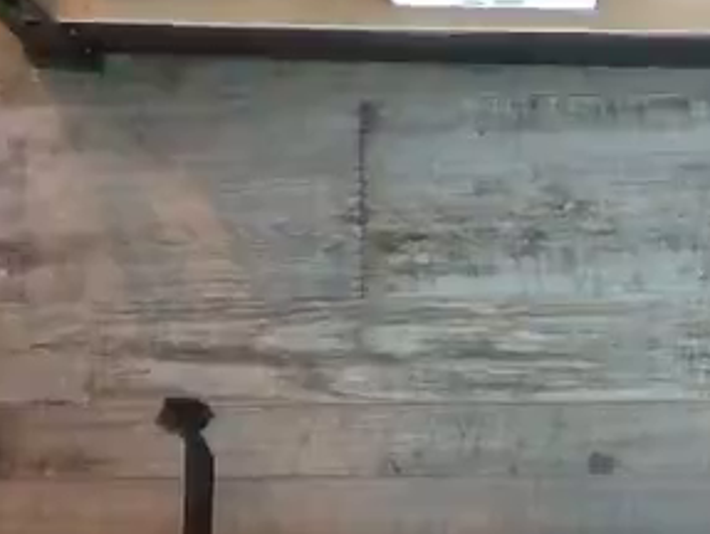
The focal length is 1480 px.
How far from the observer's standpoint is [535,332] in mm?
961

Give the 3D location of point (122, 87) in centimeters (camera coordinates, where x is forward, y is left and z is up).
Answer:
(101.6, 15.3, 11.8)

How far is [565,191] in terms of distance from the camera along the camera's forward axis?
3.196 feet

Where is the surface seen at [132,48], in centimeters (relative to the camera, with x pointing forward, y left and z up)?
(99.6, 14.3, 14.1)

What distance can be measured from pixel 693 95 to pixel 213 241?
1.083 ft

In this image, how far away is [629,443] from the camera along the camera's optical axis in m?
0.944

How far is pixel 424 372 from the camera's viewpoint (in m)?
0.964

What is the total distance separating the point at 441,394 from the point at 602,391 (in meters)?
0.104

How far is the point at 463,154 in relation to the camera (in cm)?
98.5

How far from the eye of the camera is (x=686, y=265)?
95.8 centimetres

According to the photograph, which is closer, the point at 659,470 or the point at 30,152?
the point at 659,470

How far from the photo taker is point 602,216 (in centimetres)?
96.9

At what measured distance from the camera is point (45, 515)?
38.45 inches

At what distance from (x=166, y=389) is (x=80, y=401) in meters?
0.057

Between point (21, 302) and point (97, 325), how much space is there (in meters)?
0.053

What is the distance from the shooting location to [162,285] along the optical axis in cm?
99.2

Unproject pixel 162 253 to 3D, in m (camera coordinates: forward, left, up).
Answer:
(0.995, 0.126, 0.008)

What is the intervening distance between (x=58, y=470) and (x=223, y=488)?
10.8cm

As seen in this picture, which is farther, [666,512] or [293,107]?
[293,107]

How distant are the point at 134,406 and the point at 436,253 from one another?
22.1cm
